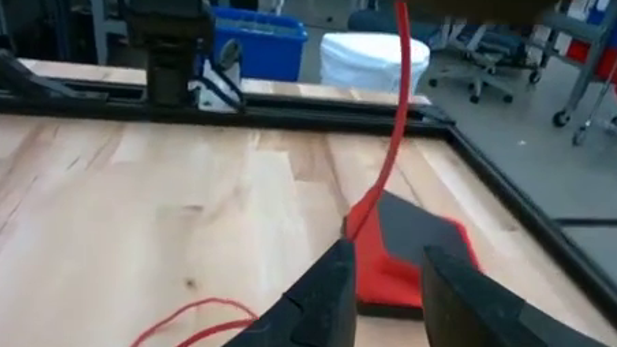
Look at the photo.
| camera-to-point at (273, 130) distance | 0.56 meters. |
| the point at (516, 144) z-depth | 2.73 meters. |
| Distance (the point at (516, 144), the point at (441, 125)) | 2.41 meters. |
